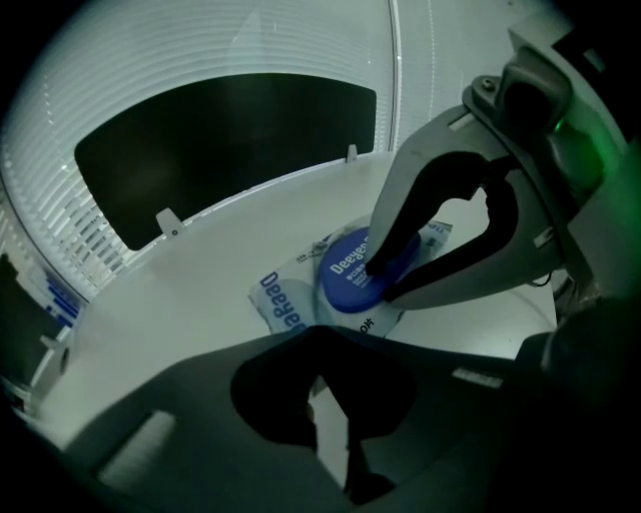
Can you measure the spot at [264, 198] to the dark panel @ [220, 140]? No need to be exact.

0.14 m

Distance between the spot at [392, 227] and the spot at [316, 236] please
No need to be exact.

0.12 m

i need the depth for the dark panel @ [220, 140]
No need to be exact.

0.21 m

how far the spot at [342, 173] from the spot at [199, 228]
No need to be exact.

0.35 m

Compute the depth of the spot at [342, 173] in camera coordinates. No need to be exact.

0.36 m

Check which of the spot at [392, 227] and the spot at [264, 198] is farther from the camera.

the spot at [264, 198]

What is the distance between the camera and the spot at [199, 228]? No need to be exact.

0.23 m

